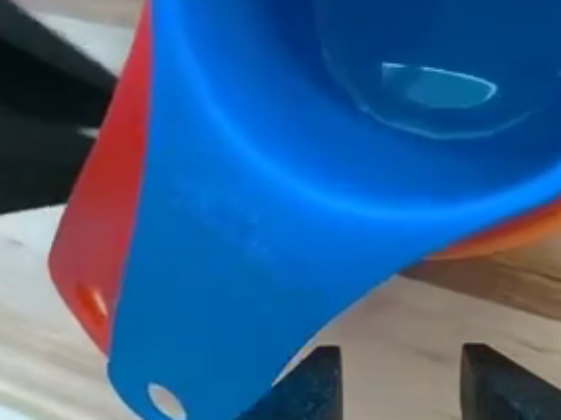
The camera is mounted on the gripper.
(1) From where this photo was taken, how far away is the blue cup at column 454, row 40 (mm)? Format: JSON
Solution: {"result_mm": 131}
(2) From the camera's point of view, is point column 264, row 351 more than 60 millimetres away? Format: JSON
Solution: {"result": true}
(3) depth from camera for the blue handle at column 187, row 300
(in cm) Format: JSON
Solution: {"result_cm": 10.8}
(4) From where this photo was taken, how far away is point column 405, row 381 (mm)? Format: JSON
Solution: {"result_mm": 154}
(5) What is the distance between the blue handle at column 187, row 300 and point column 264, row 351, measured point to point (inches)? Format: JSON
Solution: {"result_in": 0.6}
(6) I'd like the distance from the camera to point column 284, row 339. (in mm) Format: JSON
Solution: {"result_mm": 102}
